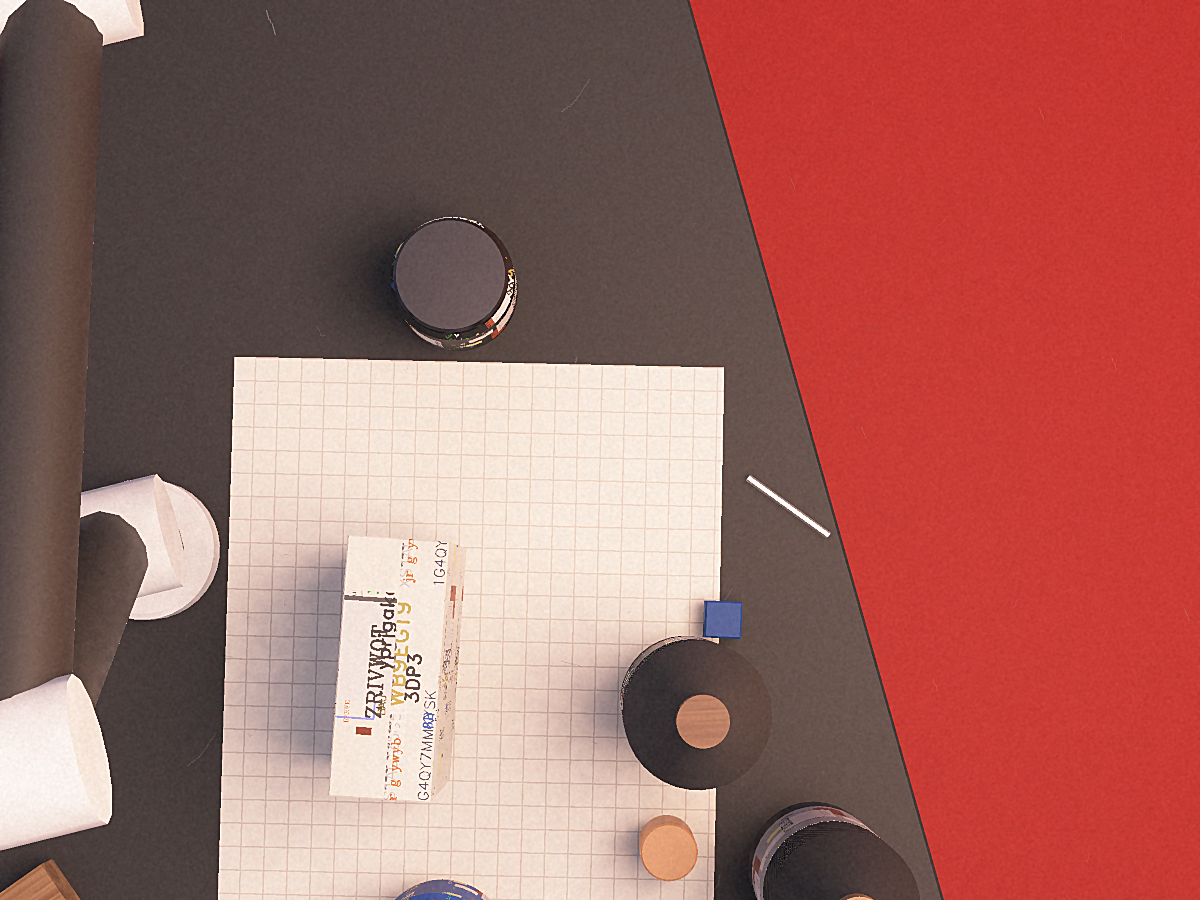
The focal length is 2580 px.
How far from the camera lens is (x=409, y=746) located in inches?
61.06

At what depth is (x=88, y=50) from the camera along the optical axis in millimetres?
1354

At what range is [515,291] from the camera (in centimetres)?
173.1

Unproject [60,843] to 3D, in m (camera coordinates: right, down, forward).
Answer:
(-0.366, 0.267, 1.753)

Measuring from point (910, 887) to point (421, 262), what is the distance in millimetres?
508

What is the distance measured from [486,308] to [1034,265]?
118.4 cm

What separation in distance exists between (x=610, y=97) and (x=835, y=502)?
1006 mm

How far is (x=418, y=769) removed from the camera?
1.550 metres

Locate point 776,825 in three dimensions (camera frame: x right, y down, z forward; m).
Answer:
(0.116, 0.246, 1.693)

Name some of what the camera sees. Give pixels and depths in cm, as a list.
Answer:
- cylinder (667,848): 168.3 cm

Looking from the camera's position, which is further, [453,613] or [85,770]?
[453,613]

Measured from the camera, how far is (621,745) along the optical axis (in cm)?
175.6

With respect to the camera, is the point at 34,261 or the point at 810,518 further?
the point at 810,518

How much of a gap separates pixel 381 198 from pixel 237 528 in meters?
0.247

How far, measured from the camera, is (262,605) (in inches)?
69.35

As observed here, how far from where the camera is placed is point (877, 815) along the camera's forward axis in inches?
69.05

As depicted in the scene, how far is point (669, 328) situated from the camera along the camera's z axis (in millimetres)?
1773

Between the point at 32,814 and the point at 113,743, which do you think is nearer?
the point at 32,814
